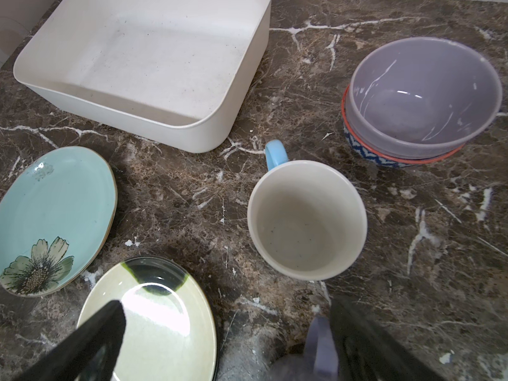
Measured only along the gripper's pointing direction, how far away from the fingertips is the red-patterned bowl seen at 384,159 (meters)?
0.136 m.
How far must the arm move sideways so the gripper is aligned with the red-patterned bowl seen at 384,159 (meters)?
0.156 m to the right.
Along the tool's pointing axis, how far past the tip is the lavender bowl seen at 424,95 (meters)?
0.183 m.
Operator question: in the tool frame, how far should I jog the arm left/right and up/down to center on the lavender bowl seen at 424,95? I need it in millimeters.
214 mm to the right / 68 mm up.
